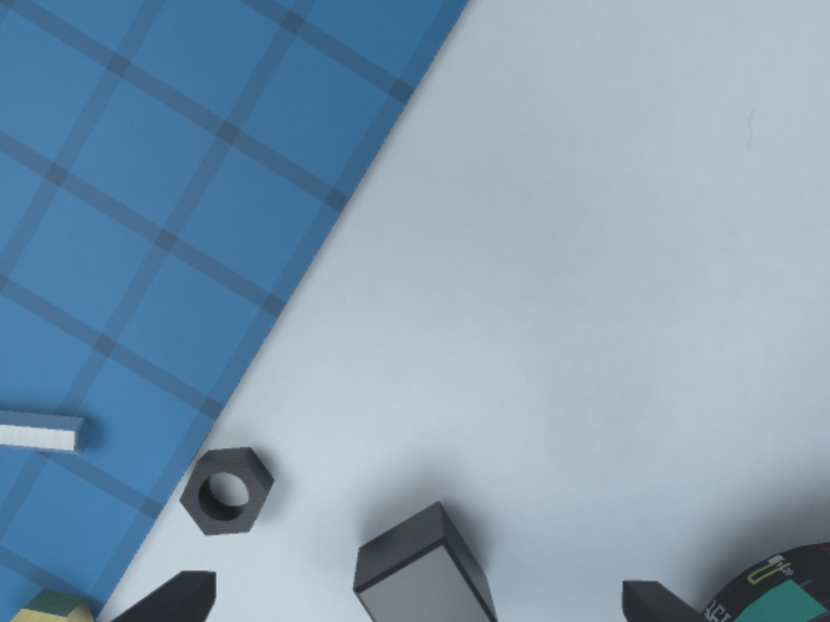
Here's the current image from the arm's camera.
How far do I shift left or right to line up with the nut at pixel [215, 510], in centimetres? left 5.2cm
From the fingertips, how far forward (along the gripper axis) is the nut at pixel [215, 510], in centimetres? 3.1cm
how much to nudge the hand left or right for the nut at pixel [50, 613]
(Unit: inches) left 3.6in
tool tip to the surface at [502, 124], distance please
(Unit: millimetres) 112mm
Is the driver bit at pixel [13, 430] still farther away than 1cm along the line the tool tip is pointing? yep
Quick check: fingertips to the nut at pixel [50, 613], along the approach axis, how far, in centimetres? 2.4cm
